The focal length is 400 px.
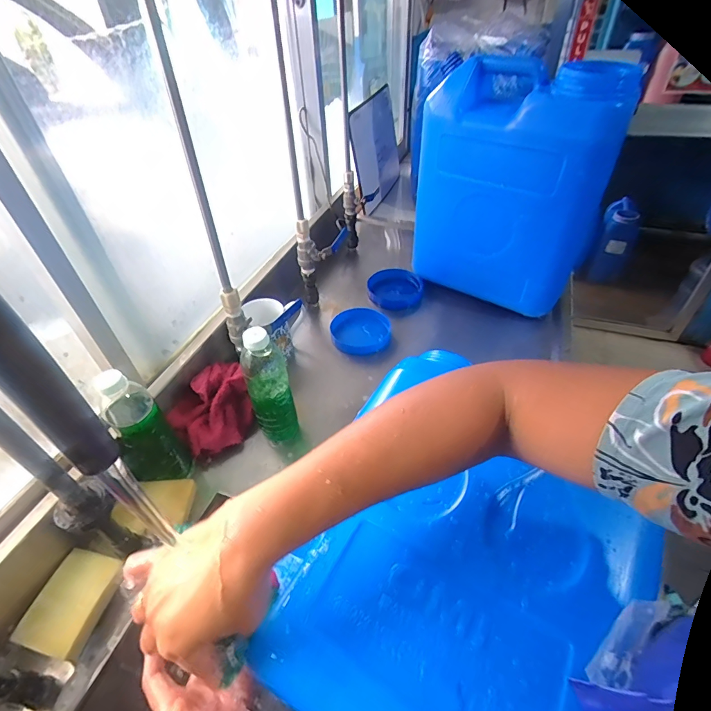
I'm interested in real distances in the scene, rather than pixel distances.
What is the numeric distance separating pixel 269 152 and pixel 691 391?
67.8cm

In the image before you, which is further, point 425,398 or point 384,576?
point 384,576

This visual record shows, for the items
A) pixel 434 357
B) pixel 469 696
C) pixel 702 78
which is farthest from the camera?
pixel 702 78

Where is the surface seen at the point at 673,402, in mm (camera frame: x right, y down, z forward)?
(178, 26, 225)

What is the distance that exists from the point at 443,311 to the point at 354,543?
60.8 cm

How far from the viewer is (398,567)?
1.121ft

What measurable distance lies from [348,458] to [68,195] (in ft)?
1.69

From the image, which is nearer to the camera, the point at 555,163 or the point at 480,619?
the point at 480,619

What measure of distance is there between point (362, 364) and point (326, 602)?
1.560 feet

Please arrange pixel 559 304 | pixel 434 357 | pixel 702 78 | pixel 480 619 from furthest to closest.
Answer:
pixel 702 78
pixel 559 304
pixel 434 357
pixel 480 619

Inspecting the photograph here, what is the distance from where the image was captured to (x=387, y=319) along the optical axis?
2.727 ft

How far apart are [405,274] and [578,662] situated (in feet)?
2.50

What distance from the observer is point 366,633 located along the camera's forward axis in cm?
31.1

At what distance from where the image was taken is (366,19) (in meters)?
1.02

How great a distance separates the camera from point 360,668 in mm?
298

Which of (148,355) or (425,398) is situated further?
(148,355)

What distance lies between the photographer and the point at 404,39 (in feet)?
3.86

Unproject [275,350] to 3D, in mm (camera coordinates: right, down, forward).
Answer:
(-113, -6, 568)

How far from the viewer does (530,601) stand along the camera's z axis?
1.053ft

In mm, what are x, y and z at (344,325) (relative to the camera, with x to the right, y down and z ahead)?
(-23, -61, 818)

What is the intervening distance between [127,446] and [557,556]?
50.7 centimetres

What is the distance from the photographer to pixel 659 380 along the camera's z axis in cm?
23.9

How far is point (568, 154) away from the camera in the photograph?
612mm
